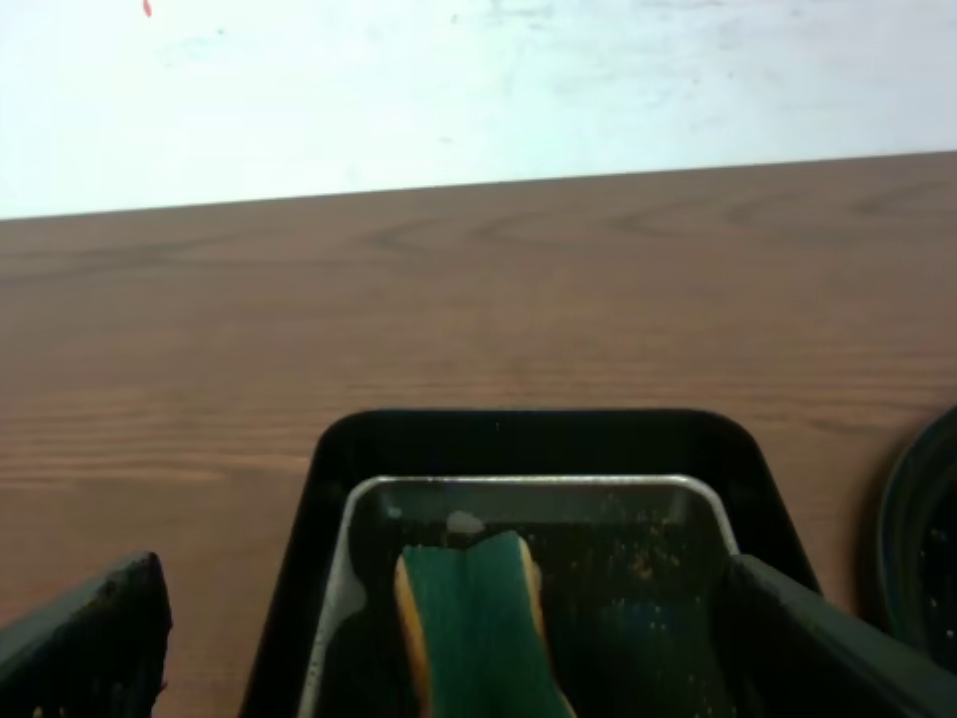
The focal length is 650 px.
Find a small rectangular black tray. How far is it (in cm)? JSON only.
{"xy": [658, 441], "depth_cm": 29.2}
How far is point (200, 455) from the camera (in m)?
0.340
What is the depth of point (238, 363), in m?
0.402
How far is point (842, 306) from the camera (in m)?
0.408
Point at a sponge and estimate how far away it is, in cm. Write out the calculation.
Position in the image: (467, 591)
Edges: (408, 650), (540, 621)
Apparent size = sqrt((540 - 408)^2 + (650 - 621)^2) = 135 px
Actual size ≈ 4.7 cm
Distance = focal length * actual size / apparent size = 650 * 4.7 / 135 = 22.6 cm
